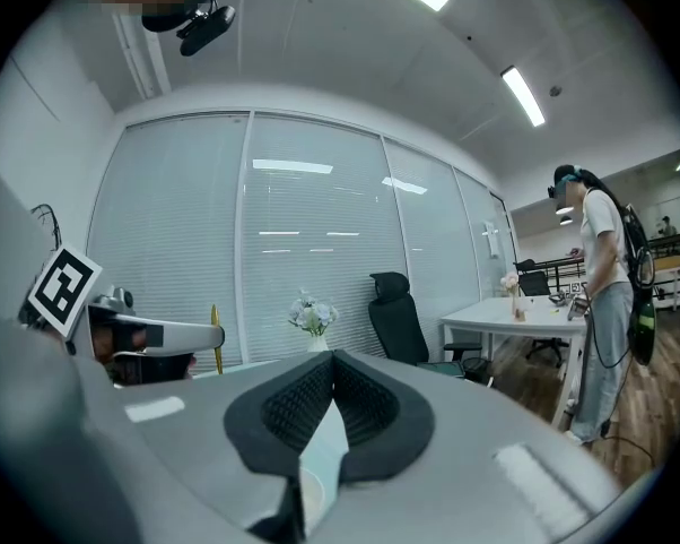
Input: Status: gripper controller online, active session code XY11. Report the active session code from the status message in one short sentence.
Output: The active session code is XY11.
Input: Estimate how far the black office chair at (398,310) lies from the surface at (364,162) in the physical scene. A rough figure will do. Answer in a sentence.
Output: The distance of the surface at (364,162) from the black office chair at (398,310) is about 43 in.
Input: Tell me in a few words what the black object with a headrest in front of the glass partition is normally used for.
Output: Sitting on at a desk
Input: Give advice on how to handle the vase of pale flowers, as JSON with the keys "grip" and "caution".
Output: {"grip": "hold the vase gently around its body and keep it upright", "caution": "avoid crushing the petals or tipping the vase"}
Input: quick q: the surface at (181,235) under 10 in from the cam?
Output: no
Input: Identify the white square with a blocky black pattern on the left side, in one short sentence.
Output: It is a printed fiducial marker, used for visual tracking.
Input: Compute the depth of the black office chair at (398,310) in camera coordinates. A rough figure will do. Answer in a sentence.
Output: The image puts the black office chair at (398,310) at a depth of 38 in.
